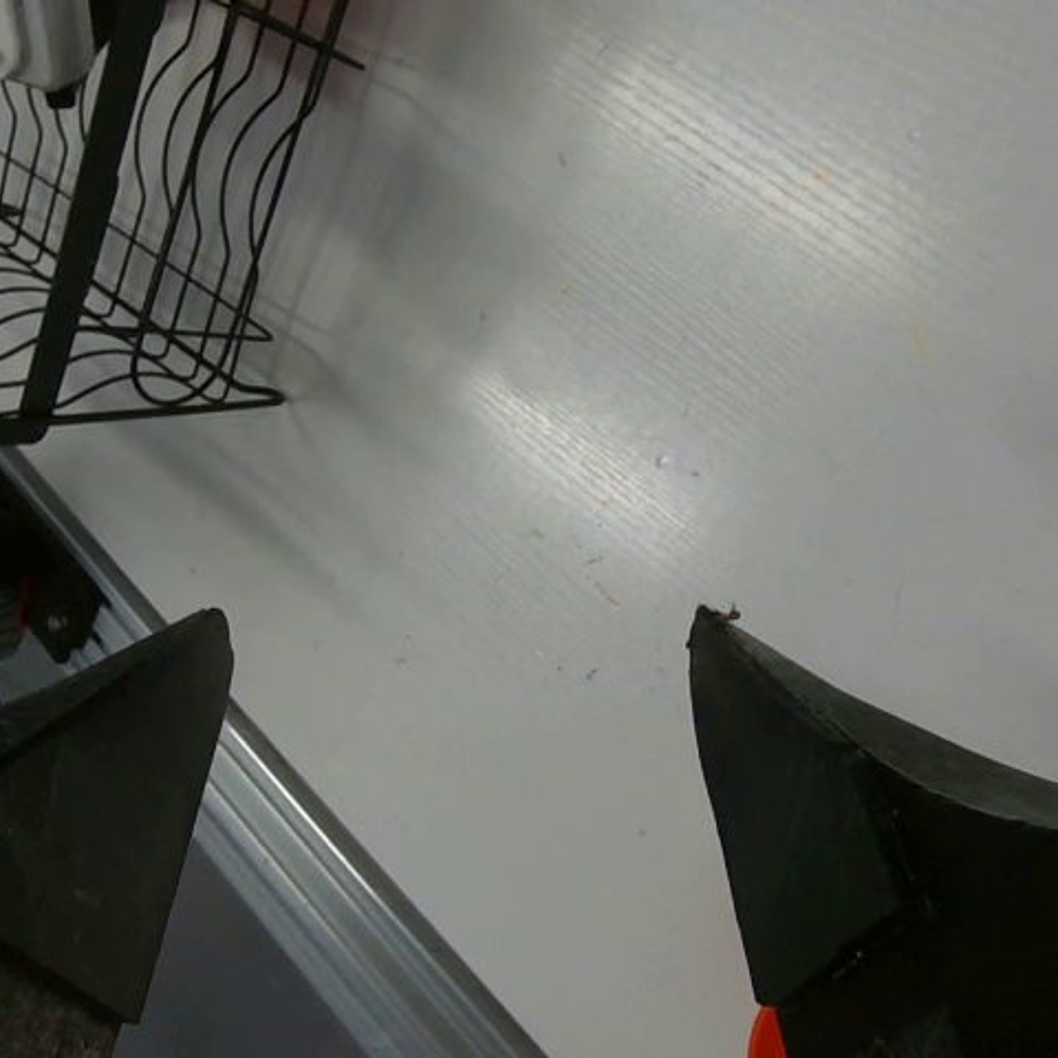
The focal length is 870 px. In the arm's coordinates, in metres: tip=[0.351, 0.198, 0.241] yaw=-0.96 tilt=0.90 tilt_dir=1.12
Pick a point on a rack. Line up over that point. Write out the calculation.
Rack: at (89, 254)
Spot straight below the gripper: (785, 512)
Gap right in the picture ≈ -0.217 m
Gap up in the picture ≈ 0.097 m
Picture right, in the arm's axes = (cos(yaw), sin(yaw)) = (cos(-0.96), sin(-0.96)) = (0.574, -0.819)
Picture up, in the arm's axes = (-sin(yaw), cos(yaw)) = (0.819, 0.574)
Move = gap right × picture right + gap up × picture up = -0.217 × (0.574, -0.819) + 0.097 × (0.819, 0.574) = (-0.045, 0.233) m
Target = tip + move = (0.351, 0.198) + (-0.045, 0.233) = (0.306, 0.431) m
Length of the move = √((-0.045)² + 0.233²) = 0.237 m
Lined up already (within 0.02 m)? 0.237 ≥ 0.02, so no
